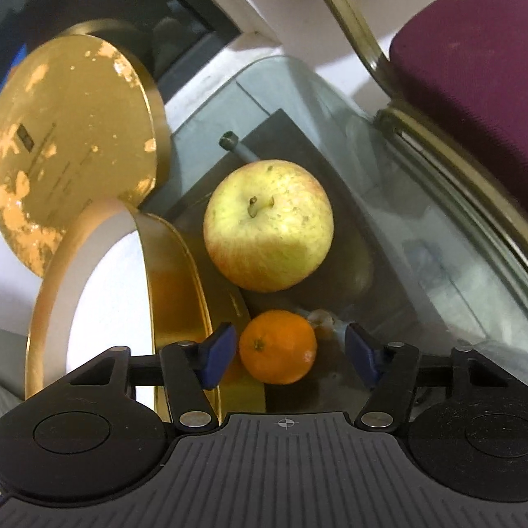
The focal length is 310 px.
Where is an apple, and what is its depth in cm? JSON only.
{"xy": [269, 225], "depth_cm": 15.5}
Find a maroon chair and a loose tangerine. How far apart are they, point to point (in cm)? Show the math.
Maroon chair: at (510, 103), depth ≈ 15.7 cm
Loose tangerine: at (278, 347), depth ≈ 16.2 cm
Offset across the image ≈ 22.8 cm
Depth offset = 16.2 - 15.7 = 0.5 cm
Total distance = √(offset across the image² + depth offset²) = √(22.8² + 0.5²) = 22.8 cm
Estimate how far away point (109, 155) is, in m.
0.299
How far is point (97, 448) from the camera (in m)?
0.042
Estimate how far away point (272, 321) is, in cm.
17.1
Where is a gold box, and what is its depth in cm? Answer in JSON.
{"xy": [176, 272], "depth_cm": 18.1}
